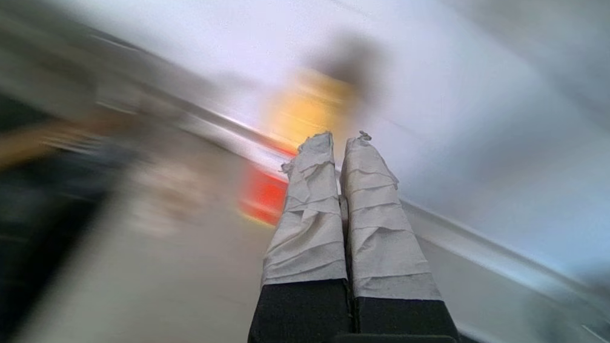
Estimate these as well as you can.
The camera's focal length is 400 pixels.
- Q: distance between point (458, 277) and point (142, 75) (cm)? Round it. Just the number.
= 44
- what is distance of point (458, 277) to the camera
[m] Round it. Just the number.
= 0.50
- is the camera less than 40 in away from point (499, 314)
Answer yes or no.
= yes
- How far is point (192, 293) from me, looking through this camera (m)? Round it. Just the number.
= 0.41
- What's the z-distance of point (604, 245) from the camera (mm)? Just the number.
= 443
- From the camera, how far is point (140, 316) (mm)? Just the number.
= 387
